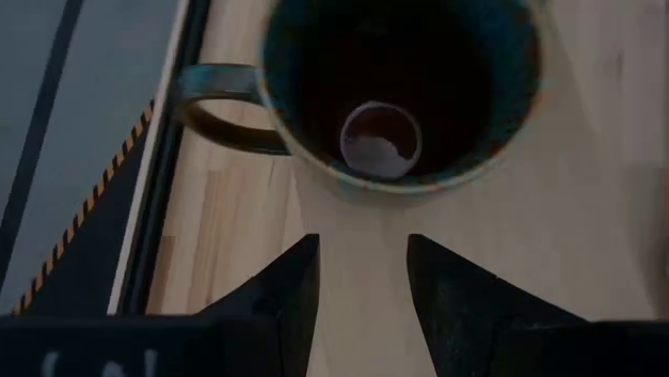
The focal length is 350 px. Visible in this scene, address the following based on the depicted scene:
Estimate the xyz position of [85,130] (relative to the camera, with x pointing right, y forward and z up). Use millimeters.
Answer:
(-930, 1293, 215)

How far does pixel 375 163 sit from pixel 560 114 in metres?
0.125

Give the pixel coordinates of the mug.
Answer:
[400, 83]

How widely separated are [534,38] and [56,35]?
5.911ft

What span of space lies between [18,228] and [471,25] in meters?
1.633

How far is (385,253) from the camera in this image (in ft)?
0.692

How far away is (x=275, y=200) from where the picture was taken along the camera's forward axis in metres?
0.371

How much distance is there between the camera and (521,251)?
0.676ft

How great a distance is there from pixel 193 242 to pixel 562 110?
34.8 centimetres

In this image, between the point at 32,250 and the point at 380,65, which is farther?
the point at 32,250

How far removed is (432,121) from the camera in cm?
20.4

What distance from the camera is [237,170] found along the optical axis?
14.96 inches

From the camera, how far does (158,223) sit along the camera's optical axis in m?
0.368

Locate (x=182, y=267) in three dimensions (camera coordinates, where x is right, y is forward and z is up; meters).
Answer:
(-0.159, 0.362, -0.083)

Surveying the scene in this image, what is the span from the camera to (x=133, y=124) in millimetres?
1285

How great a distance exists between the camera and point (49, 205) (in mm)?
1250

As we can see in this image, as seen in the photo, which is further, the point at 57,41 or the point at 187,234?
the point at 57,41

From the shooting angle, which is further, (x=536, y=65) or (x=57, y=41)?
(x=57, y=41)
